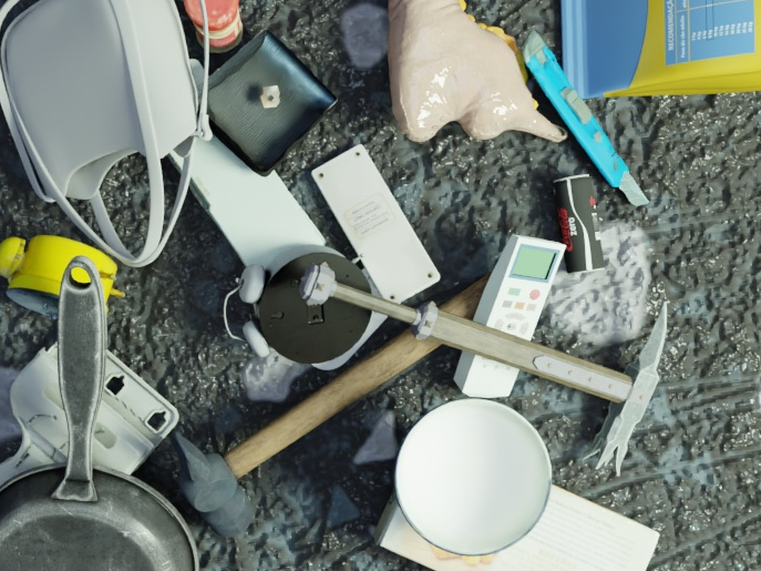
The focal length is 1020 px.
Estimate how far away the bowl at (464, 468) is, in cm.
78.6
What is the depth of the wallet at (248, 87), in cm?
84.0
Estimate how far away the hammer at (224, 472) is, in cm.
83.7
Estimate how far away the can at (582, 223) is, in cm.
85.6
